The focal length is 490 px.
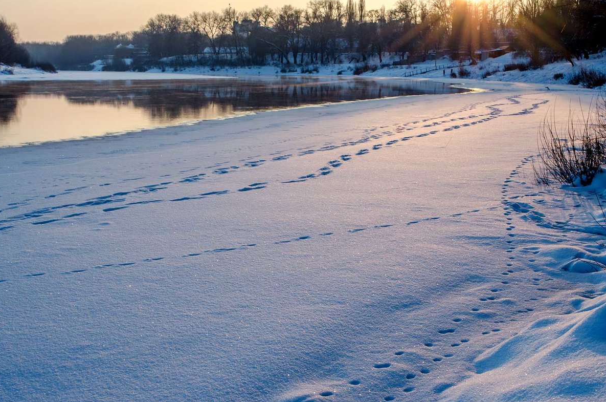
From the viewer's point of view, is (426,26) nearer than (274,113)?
No

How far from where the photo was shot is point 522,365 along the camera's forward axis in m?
2.61

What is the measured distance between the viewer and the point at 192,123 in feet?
48.3

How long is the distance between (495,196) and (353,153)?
11.5ft

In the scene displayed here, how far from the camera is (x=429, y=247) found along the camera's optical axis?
449 centimetres

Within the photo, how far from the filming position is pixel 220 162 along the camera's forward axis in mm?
8528

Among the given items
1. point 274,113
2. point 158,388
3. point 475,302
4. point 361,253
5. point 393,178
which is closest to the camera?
point 158,388

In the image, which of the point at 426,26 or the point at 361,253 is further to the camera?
the point at 426,26

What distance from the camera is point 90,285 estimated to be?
3739mm

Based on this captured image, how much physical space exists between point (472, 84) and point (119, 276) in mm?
37539

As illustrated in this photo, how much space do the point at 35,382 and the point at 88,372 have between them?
0.86 feet

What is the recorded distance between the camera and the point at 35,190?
6.70 m

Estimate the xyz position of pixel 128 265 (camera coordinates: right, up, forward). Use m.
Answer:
(-1.49, -0.55, 4.14)

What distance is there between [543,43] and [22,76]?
182 feet

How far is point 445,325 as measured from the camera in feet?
10.5

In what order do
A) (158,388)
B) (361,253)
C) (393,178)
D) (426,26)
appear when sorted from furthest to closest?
(426,26) → (393,178) → (361,253) → (158,388)

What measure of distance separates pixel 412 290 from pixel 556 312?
964 mm

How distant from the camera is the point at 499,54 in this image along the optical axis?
58.8 meters

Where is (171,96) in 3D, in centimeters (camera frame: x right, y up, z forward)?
(-716, 571, 2646)

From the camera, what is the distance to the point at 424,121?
14.0 meters

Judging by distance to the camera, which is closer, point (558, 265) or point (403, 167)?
point (558, 265)

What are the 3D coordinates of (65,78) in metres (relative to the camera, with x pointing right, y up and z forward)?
(-25.97, 13.38, 53.13)

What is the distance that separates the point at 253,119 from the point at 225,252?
11.6m
